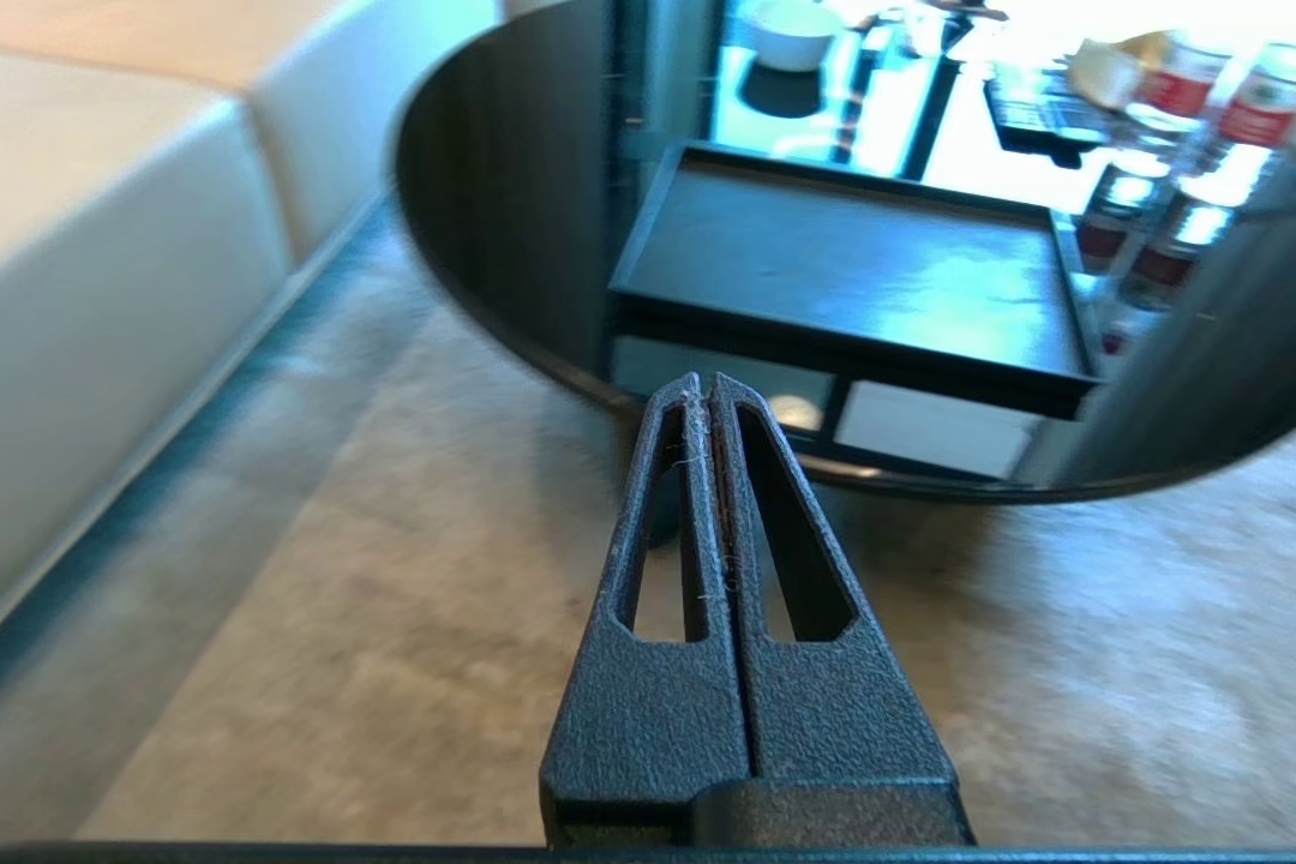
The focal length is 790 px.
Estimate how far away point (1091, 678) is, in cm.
90.1
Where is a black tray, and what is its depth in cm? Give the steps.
Location: (826, 268)
Edges: (632, 233), (1086, 318)
Size in the image = √((1086 - 632)² + (318 - 233)²) = 462 px
True size ≈ 36.5 cm
Distance from the camera = focal length × true size / size in the image = 790 × 36.5 / 462 = 62.4 cm
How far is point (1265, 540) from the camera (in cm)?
105.3
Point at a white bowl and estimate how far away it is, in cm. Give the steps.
Location: (789, 40)
Edges: (753, 36), (834, 36)
Size in the image = 834 - 753 = 81 px
True size ≈ 9.4 cm
Distance from the camera = focal length × true size / size in the image = 790 × 9.4 / 81 = 91.7 cm
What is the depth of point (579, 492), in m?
1.053
